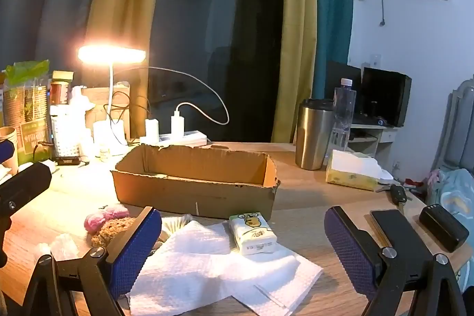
The tissue pack has a width of 4.9 centimetres.
